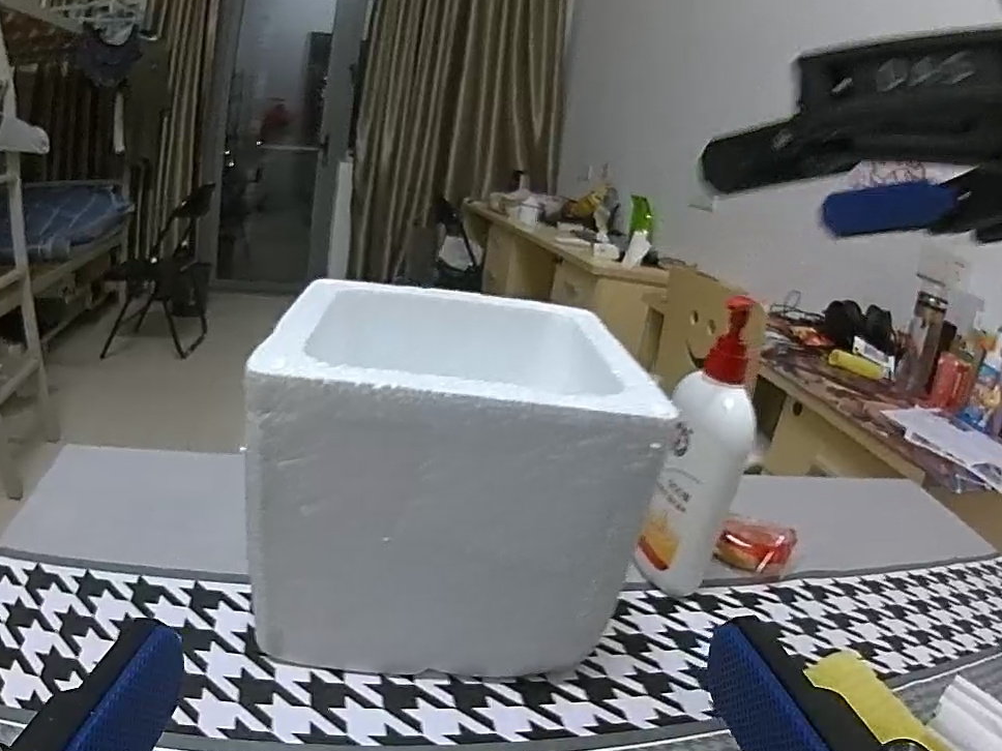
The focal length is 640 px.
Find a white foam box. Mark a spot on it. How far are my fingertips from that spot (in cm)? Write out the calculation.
Where the fingertips would meet: at (442, 601), depth ≈ 13.1 cm
White foam box: at (452, 459), depth ≈ 25.4 cm
Forward = object depth − fingertip depth = 25.4 − 13.1 = 12.3 cm
Right of the fingertips ≈ 0.4 cm
Down from the fingertips ≈ -2.5 cm
Distance = √(forward² + right² + down²) = √(12.3² + 0.4² + (-2.5)²) = 12.6 cm
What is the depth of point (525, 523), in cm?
26.9
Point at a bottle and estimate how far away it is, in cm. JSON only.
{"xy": [706, 464], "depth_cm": 36.3}
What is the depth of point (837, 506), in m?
0.554
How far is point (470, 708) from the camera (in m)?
0.298
